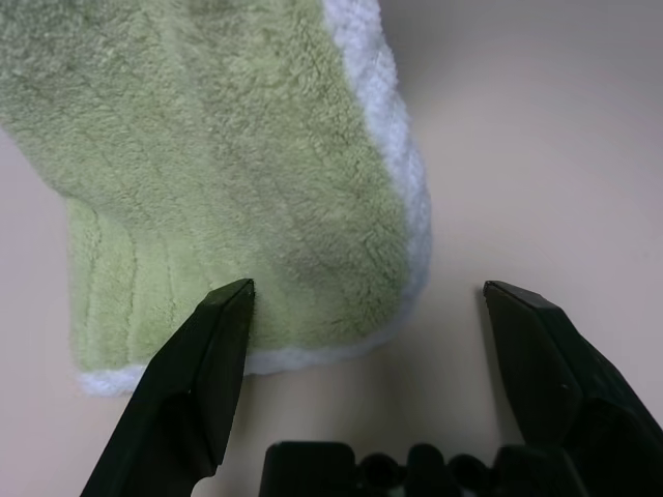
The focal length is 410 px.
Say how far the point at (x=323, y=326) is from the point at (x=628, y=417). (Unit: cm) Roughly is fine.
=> ~9cm
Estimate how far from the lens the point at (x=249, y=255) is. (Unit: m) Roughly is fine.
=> ~0.13m
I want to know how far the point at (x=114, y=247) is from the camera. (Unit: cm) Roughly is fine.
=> ~14cm
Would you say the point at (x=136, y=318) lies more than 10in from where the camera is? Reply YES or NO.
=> NO
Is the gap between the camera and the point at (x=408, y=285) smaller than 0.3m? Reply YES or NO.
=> YES
